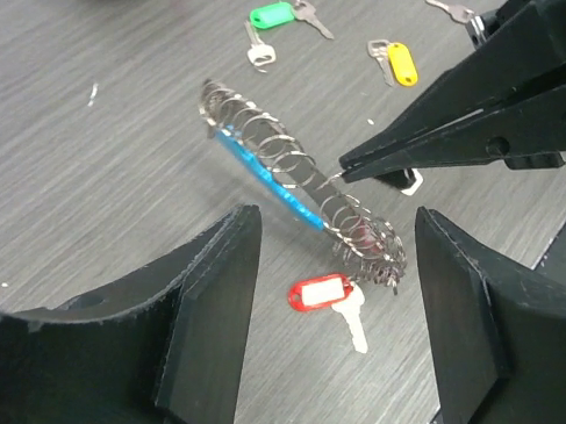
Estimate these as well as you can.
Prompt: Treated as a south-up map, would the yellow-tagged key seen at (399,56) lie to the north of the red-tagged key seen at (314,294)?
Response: no

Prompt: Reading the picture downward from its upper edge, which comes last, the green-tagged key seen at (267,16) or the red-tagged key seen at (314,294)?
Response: the red-tagged key

